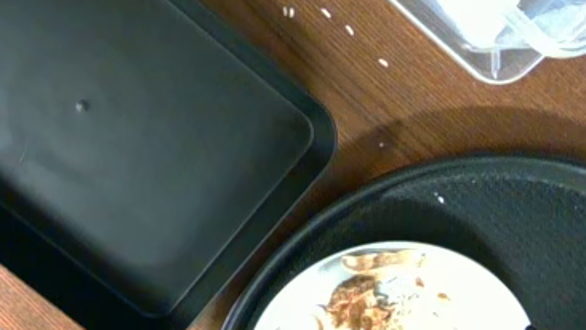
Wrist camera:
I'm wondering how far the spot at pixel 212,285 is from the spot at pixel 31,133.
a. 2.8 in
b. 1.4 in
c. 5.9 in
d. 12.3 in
c.
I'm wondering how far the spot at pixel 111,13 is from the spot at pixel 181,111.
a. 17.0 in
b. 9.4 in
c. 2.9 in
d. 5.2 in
c.
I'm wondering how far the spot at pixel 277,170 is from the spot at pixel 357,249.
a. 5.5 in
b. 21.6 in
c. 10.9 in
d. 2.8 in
d.
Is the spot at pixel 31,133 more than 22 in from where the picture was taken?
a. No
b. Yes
a.
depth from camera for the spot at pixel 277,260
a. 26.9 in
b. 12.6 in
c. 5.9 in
b.
